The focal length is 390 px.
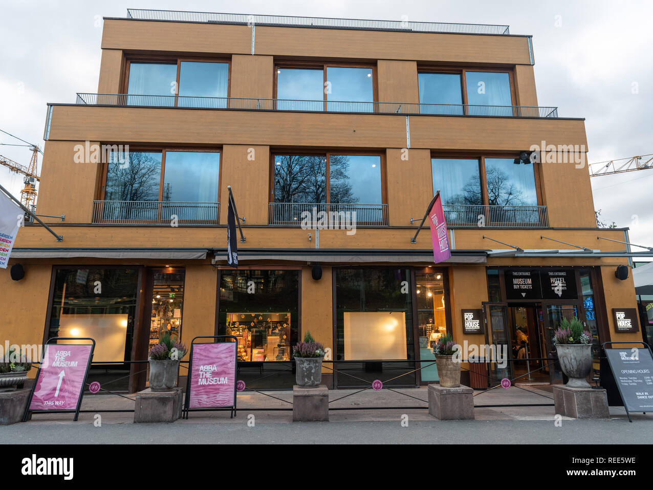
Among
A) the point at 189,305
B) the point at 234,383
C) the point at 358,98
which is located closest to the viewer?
the point at 234,383

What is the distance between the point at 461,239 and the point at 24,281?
527 inches

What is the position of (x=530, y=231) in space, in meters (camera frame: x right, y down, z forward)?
(6.80, -0.46, 13.06)

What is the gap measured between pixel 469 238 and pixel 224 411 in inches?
353

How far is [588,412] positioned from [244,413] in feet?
22.8

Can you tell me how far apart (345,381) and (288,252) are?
4201mm

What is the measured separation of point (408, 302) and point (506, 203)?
197 inches

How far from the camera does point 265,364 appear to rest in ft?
38.4

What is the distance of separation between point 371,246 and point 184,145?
704 centimetres

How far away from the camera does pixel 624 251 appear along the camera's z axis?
12832 millimetres

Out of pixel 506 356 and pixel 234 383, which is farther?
pixel 506 356

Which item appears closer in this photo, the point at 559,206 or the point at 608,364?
the point at 608,364

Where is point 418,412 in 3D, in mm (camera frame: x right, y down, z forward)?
(1966, 3595, 8395)

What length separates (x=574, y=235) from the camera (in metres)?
13.2

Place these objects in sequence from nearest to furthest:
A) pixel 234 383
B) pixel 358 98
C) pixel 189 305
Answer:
pixel 234 383, pixel 189 305, pixel 358 98

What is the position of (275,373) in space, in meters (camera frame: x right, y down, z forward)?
(-1.51, 3.81, 11.69)

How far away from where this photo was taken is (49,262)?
11738 millimetres

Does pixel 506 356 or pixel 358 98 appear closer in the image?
pixel 506 356

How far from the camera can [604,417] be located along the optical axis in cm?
765

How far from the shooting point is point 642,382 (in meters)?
7.92

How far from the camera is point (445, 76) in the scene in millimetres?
14877

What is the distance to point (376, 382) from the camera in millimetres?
8533

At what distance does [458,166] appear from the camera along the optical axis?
13859mm
